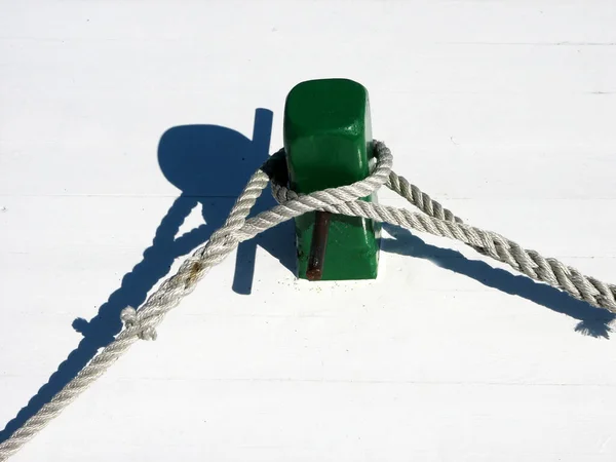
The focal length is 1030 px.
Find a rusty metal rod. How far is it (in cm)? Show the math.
Pixel: (318, 245)
Edges: (313, 279), (323, 212)
Size in pixels = √((323 - 313)² + (279 - 212)²) = 68 px
Real size ≈ 8.8 cm
Depth = focal length × real size / size in pixels = 1030 × 8.8 / 68 = 133.3 cm
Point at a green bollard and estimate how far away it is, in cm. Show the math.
Pixel: (332, 165)
Edges: (323, 79), (340, 278)
Size in pixels = √((340 - 323)² + (278 - 79)²) = 200 px
Real size ≈ 24.2 cm
Depth = focal length × real size / size in pixels = 1030 × 24.2 / 200 = 124.6 cm
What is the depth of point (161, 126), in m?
1.650
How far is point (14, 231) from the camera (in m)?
1.516
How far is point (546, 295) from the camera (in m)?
1.412
